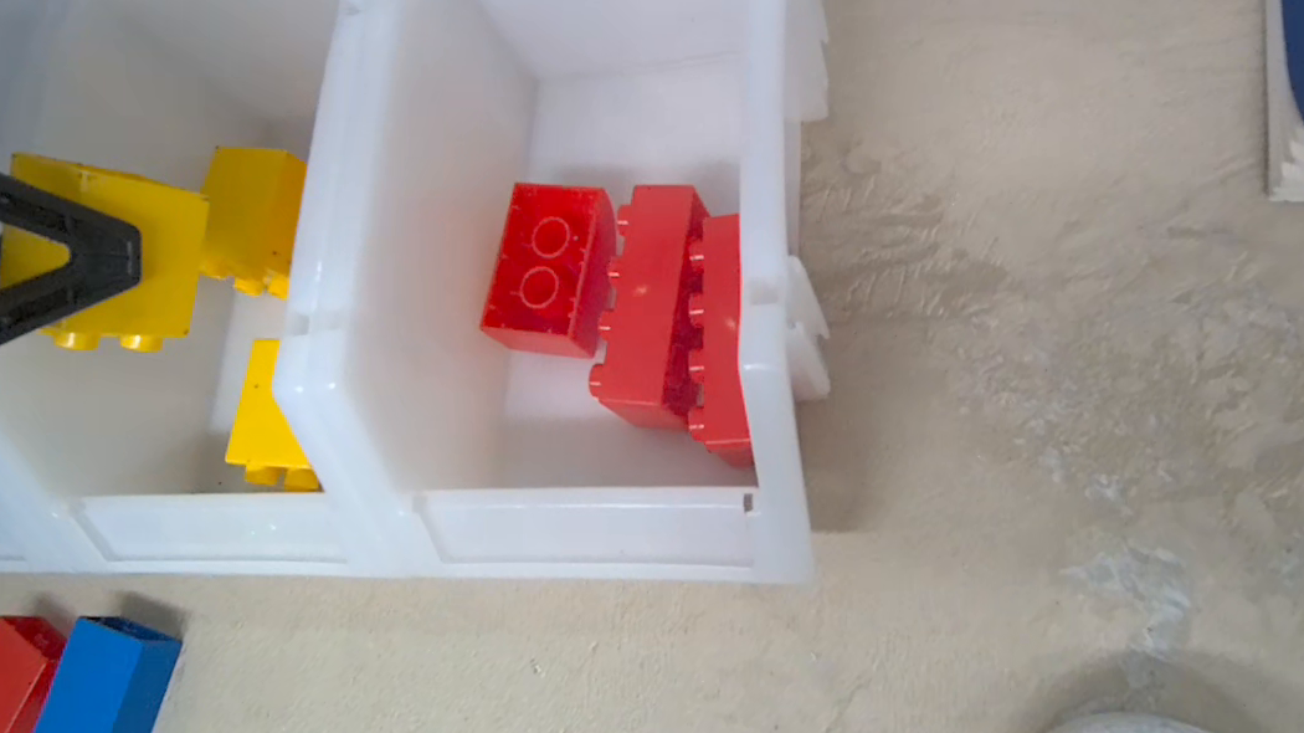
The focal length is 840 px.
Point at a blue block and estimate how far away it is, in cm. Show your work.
Location: (95, 723)
Endpoints: (54, 678), (156, 715)
Apparent span = √((156 − 54)² + (715 − 678)²) = 109 px
Physical span ≈ 3.6 cm
Distance = focal length × physical span / apparent span = 840 × 3.6 / 109 = 27.7 cm
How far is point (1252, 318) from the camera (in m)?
0.234
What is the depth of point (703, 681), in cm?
24.6
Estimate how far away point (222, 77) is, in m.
0.313
